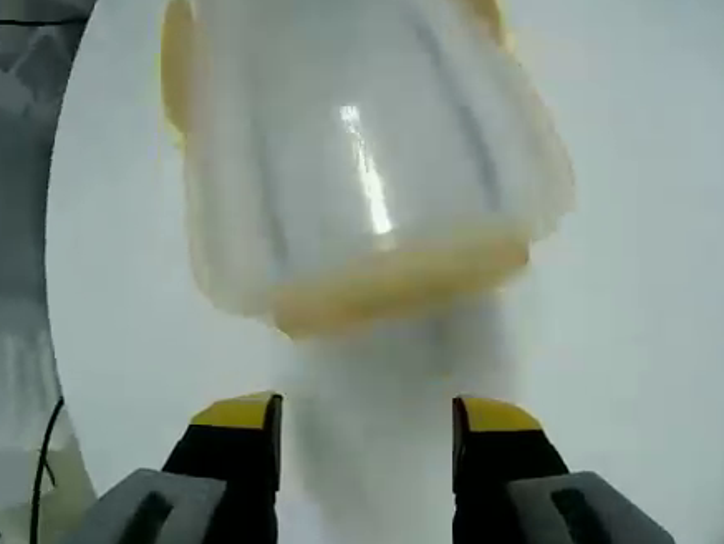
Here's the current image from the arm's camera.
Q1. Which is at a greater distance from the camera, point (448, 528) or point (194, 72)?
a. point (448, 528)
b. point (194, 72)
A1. b. point (194, 72)

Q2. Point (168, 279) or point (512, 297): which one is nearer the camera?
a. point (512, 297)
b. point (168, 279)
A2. a. point (512, 297)

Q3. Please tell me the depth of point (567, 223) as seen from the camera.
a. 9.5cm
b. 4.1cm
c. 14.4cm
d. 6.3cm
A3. c. 14.4cm

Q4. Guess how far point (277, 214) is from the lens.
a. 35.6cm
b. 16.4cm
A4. b. 16.4cm

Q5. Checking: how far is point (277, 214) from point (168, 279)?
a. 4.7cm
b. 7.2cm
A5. b. 7.2cm

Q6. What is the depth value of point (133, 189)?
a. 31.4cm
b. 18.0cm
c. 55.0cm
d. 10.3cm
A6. b. 18.0cm

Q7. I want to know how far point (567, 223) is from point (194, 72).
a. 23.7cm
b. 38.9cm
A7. a. 23.7cm

